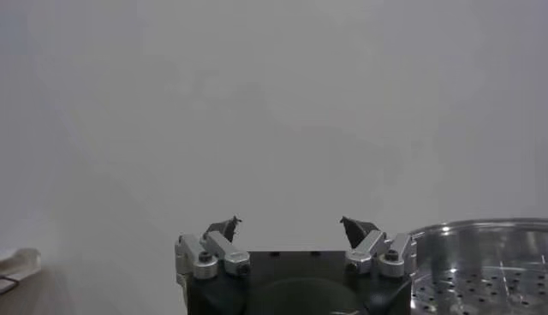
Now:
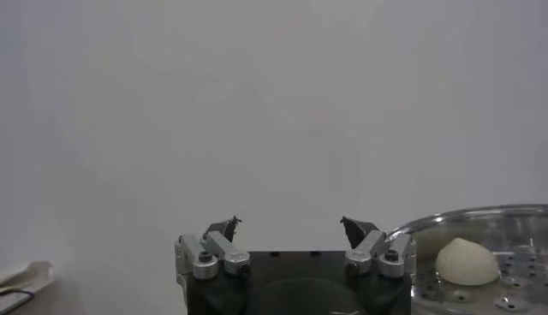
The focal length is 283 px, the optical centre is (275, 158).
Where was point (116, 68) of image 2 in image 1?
[118, 53]
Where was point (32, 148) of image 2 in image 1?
[26, 131]
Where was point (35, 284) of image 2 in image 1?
[21, 272]
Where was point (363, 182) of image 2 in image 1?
[366, 186]
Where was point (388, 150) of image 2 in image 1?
[394, 154]
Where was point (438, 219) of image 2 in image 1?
[445, 229]
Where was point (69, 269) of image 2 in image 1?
[58, 258]
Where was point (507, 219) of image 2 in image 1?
[519, 233]
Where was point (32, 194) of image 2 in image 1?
[24, 179]
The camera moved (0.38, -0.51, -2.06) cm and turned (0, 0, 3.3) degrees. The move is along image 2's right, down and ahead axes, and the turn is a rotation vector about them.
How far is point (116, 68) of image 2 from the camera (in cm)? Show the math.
Match in image 1: (118, 53)
Lens distortion: small
Without the rotation = (118, 53) rotated by (0, 0, -3.3) degrees = (112, 62)
Shift in y = 62 - 68 = -6 px, too small to triangulate
Depth by eye: about 60.6 cm
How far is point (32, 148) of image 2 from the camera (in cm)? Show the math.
Match in image 1: (26, 131)
Lens distortion: small
Without the rotation = (26, 131) rotated by (0, 0, -3.3) degrees = (25, 145)
Shift in x = 25 - 32 = -7 px, too small to triangulate
Depth by eye: about 60.0 cm
